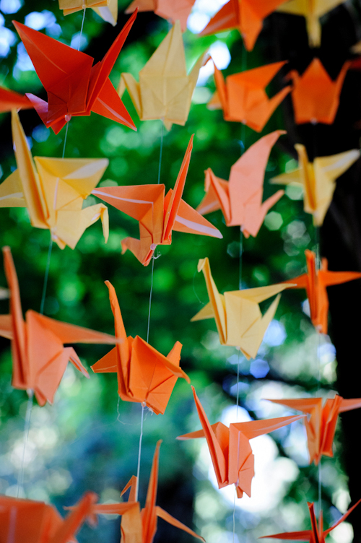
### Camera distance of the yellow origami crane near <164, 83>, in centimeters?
In camera coordinates, the yellow origami crane near <164, 83> has a depth of 43.4 cm.

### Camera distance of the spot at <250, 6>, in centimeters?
In camera coordinates, the spot at <250, 6> has a depth of 49.4 cm.

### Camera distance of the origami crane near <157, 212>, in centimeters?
In camera coordinates, the origami crane near <157, 212> has a depth of 37.2 cm.

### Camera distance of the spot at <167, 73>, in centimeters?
In camera coordinates, the spot at <167, 73> has a depth of 43.2 cm.

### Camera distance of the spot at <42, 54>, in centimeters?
In camera coordinates, the spot at <42, 54> has a depth of 34.9 cm.

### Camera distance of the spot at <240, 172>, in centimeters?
In camera coordinates, the spot at <240, 172> has a depth of 46.4 cm.

